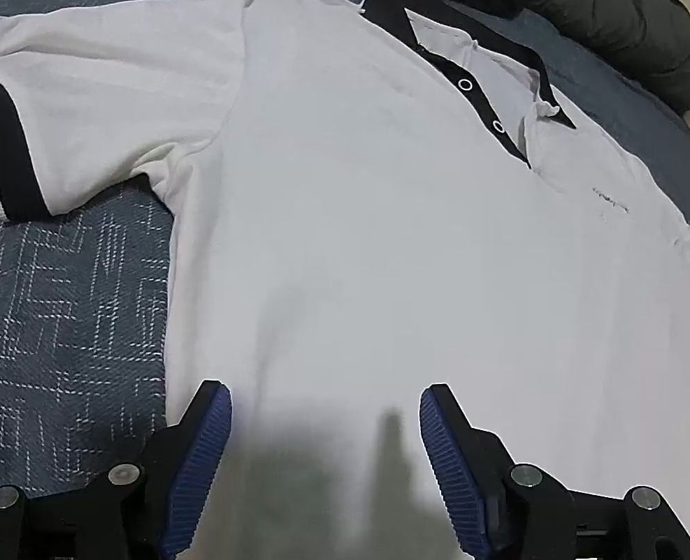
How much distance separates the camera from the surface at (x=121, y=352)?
About 0.127 meters from the camera.

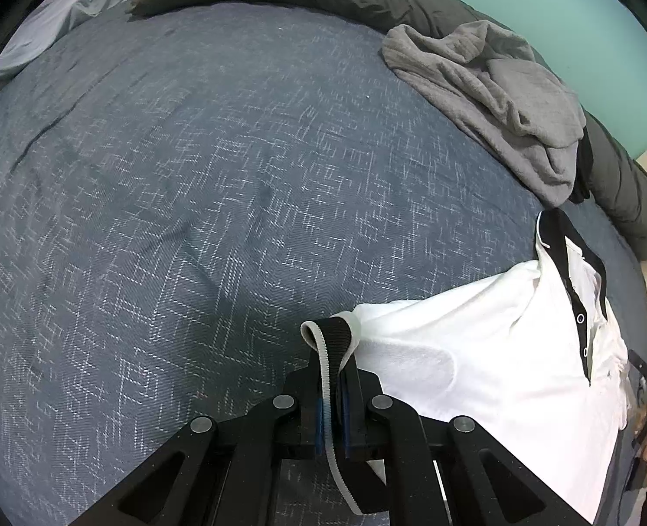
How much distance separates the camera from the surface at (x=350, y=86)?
About 0.232 meters from the camera.

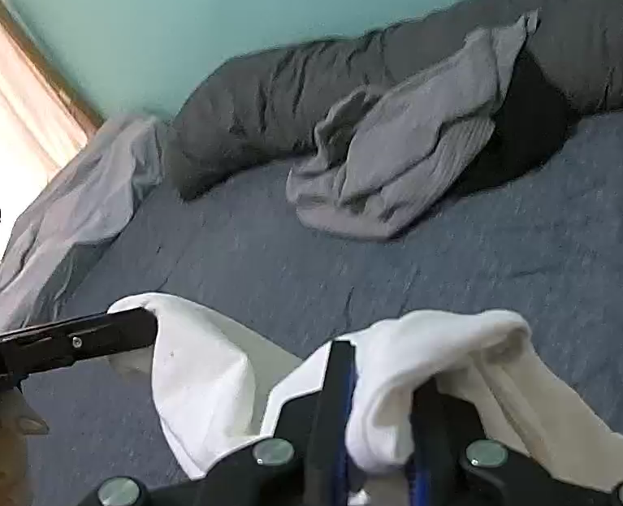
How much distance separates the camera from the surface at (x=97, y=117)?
About 2.138 meters from the camera.

